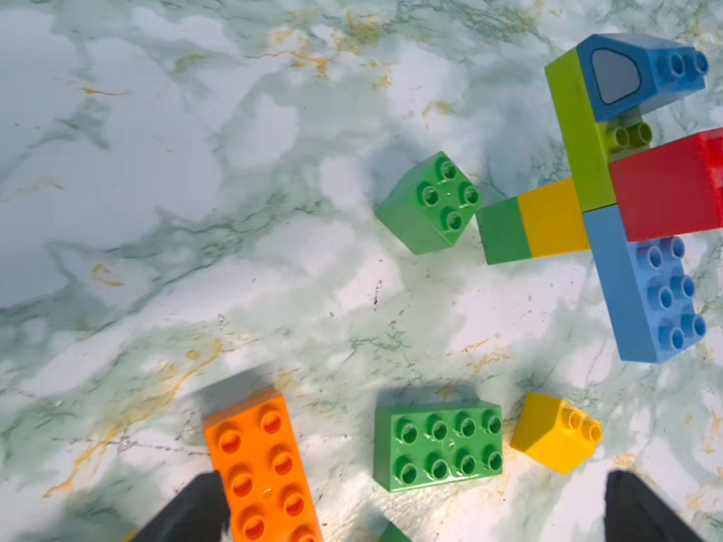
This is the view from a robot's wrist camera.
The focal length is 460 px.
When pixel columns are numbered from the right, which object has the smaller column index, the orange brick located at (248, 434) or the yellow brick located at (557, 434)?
the yellow brick
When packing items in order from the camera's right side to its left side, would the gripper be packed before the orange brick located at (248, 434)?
yes
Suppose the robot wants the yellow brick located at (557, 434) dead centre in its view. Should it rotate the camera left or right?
right
